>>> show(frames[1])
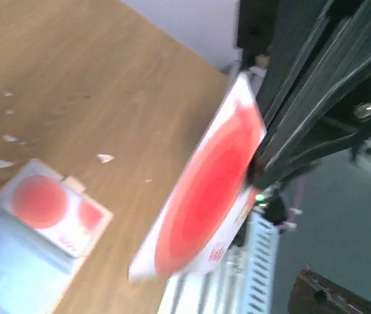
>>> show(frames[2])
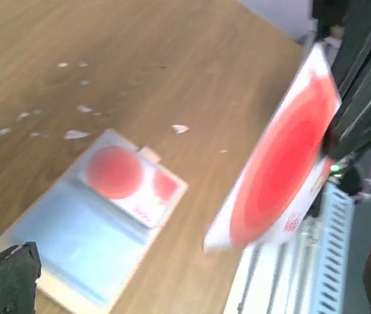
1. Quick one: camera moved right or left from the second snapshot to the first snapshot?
right
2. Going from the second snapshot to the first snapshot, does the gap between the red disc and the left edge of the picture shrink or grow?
shrink
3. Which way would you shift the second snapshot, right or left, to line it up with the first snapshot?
left
